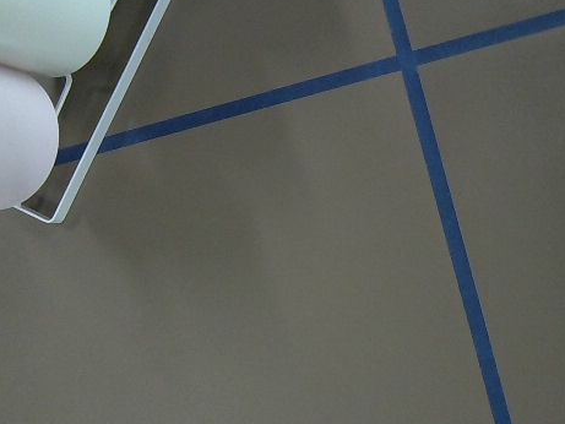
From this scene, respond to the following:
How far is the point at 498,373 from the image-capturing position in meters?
0.353

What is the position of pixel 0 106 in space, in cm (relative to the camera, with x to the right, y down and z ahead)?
(-12.8, -4.8, 26.0)

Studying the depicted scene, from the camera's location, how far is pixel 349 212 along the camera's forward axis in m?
0.364

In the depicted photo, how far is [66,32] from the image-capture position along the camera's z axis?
0.903 ft

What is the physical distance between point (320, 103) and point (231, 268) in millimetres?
121

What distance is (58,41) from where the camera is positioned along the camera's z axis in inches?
10.82

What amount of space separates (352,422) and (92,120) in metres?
0.259

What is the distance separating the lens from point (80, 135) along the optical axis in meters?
0.378

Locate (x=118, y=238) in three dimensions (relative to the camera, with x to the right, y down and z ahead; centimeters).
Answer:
(-10.8, 1.7, 37.4)

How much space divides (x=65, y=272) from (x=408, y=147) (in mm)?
238

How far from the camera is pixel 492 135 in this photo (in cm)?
36.1

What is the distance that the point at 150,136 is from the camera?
376 mm

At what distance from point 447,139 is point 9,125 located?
0.250 metres

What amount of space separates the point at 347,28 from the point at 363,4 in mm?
18

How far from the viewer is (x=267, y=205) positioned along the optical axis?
1.208 ft

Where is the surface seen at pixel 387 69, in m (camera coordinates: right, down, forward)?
(0.067, -0.090, 0.367)

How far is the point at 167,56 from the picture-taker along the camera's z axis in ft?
1.238

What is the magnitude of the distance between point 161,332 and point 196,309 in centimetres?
2.8
